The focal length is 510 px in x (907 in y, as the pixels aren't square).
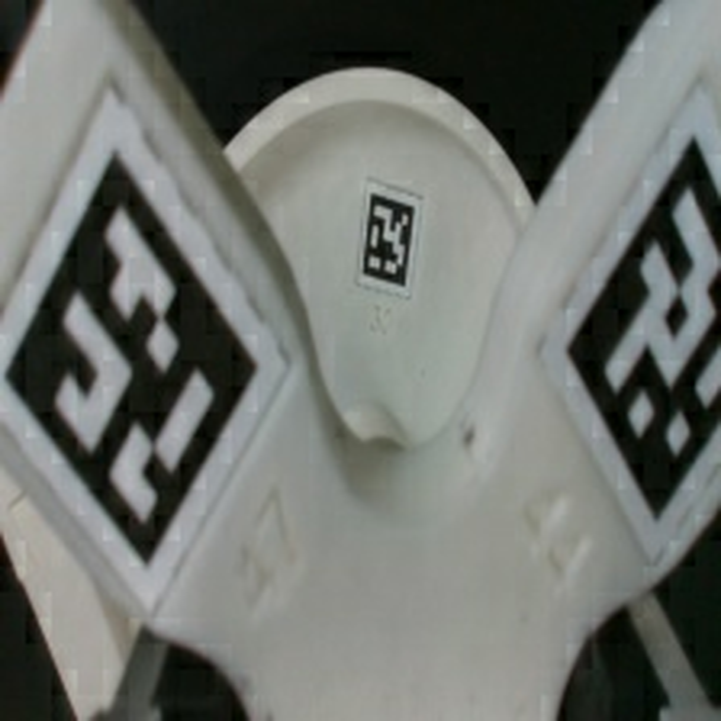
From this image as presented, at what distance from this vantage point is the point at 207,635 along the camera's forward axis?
0.213 ft

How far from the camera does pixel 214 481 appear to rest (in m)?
0.06

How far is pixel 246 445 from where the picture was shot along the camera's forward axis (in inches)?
2.37

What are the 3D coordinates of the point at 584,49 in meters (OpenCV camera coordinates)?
(0.100, -0.078, 0.233)

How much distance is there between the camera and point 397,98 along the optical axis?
20.2 cm

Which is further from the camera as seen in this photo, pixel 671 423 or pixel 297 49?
pixel 297 49

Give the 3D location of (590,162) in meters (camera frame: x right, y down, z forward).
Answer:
(0.027, -0.013, 0.060)

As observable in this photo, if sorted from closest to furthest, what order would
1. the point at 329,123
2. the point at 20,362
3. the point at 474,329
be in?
the point at 20,362 → the point at 329,123 → the point at 474,329

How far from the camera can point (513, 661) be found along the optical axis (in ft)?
0.23

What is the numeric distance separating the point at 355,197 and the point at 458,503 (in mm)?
157

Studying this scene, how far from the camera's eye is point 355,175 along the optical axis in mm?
213

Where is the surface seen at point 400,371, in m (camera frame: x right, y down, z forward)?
(0.016, 0.004, 0.229)

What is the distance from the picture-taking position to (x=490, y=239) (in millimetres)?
230

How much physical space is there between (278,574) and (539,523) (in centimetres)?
3.4

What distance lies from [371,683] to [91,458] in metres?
0.04

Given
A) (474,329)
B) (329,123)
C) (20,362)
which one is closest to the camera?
(20,362)

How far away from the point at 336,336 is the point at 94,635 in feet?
0.37

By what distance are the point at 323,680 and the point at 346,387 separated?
156 mm

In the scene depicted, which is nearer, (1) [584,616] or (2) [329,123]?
(1) [584,616]

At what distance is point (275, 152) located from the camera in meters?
0.20

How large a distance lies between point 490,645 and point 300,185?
0.517ft

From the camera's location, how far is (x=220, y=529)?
0.203 feet

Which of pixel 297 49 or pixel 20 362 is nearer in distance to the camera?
pixel 20 362
